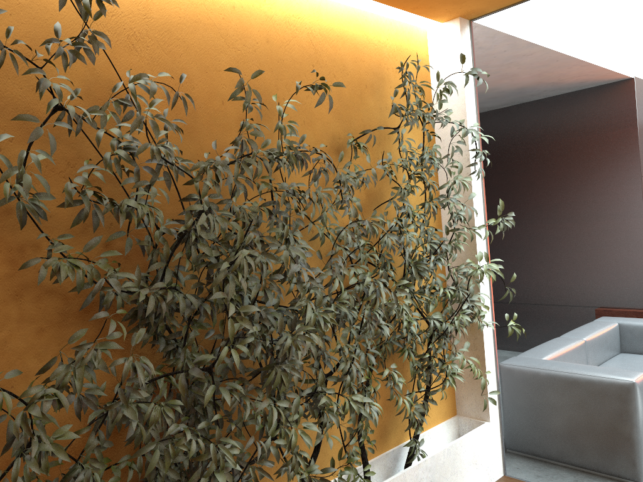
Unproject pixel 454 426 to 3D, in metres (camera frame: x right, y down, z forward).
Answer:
(0.89, 1.24, 3.72)

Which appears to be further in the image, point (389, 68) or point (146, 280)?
point (389, 68)

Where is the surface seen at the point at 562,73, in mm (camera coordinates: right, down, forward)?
(2270, -1583, 5249)

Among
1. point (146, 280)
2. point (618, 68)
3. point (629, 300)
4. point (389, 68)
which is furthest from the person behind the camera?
point (629, 300)

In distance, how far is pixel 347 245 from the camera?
285 cm

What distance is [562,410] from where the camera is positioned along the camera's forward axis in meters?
3.69

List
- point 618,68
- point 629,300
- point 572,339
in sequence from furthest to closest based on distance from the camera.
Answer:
point 629,300
point 618,68
point 572,339

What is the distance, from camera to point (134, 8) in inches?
90.7

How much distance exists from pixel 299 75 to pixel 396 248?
1181 millimetres

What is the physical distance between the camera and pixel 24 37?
6.60 ft

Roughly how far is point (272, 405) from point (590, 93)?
534 centimetres

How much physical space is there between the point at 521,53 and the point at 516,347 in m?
3.80

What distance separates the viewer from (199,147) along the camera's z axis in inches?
98.1

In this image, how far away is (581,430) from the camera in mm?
3612

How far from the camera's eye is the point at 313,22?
2.99m

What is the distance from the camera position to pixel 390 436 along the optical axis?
330 cm

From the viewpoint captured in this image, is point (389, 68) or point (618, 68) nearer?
point (389, 68)

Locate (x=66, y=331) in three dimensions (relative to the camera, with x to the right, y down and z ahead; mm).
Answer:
(-949, 336, 2076)

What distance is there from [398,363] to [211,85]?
193 centimetres

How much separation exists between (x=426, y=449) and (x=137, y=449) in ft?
6.35

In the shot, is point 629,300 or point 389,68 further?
point 629,300

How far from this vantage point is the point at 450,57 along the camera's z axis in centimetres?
359

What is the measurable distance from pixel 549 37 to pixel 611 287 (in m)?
2.97
